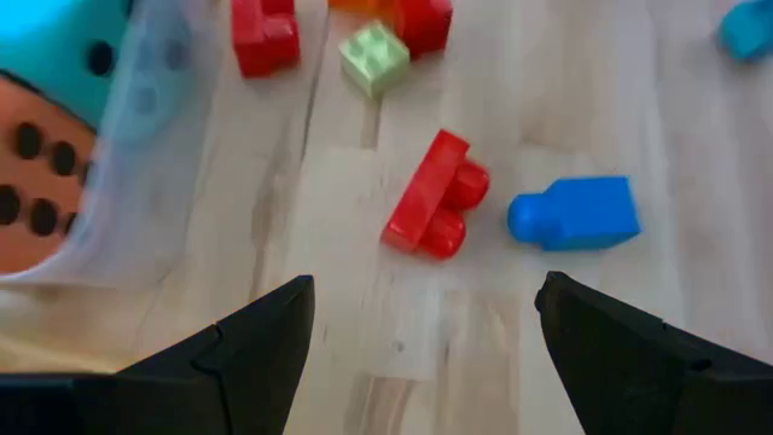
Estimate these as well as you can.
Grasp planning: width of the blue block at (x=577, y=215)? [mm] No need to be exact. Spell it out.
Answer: thirty-seven millimetres
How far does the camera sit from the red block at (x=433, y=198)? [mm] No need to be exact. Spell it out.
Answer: one hundred ninety-seven millimetres
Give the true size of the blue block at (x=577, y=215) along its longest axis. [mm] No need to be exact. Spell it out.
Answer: sixty-four millimetres
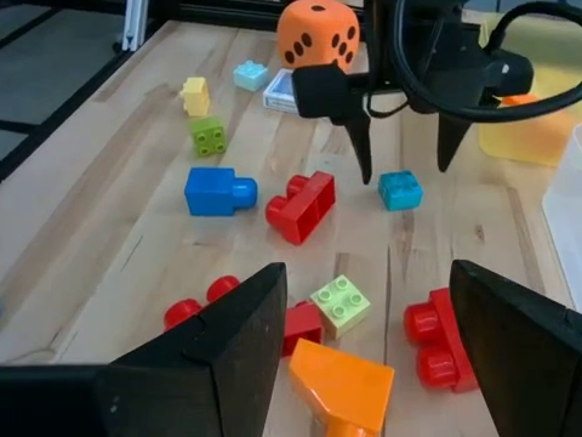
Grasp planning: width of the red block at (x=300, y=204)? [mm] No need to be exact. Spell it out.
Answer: forty-one millimetres
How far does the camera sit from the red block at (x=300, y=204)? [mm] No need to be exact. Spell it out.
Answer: three hundred twenty-eight millimetres
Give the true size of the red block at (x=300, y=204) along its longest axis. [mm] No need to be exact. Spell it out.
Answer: sixty-eight millimetres
